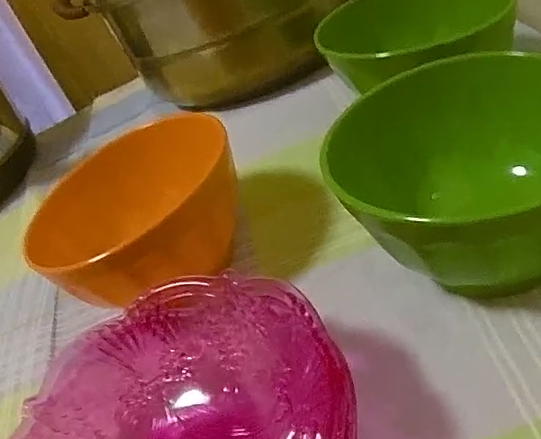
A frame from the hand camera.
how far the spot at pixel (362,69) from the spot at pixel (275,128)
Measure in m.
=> About 0.141 m apart.
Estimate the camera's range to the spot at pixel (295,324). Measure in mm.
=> The camera is 252 mm from the spot at pixel (295,324).
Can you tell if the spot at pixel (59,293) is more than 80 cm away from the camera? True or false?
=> false
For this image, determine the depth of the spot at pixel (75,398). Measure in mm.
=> I'd estimate 294 mm.
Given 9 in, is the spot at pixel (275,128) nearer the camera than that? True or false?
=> false
